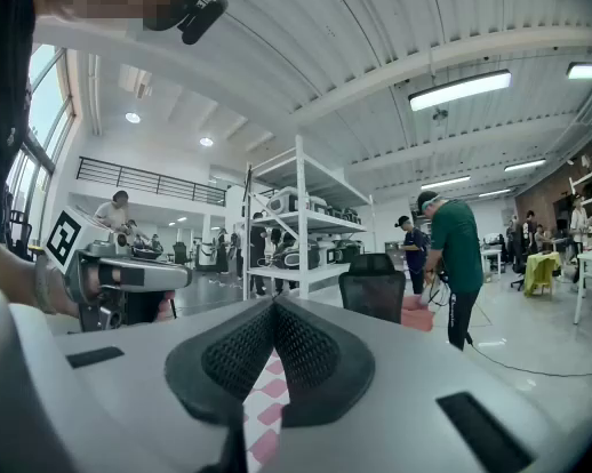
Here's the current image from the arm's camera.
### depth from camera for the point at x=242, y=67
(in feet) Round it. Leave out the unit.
4

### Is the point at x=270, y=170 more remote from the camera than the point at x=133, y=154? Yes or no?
No.

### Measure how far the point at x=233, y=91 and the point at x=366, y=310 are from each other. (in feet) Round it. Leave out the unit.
8

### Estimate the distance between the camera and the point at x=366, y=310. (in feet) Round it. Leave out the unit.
4

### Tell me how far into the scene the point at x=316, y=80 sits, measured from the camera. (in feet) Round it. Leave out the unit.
5

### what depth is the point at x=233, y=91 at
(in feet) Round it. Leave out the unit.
4

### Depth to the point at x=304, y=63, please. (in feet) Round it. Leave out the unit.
4

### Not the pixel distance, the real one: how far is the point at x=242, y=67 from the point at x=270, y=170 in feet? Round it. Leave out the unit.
4

